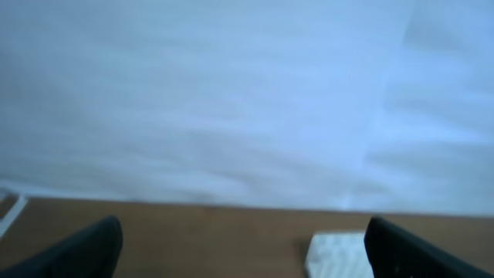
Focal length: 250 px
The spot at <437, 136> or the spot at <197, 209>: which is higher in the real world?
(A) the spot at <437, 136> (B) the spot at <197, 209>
A
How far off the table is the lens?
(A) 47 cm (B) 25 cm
A
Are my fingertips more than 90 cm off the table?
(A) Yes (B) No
B
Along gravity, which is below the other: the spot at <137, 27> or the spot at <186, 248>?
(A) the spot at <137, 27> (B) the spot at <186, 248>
B
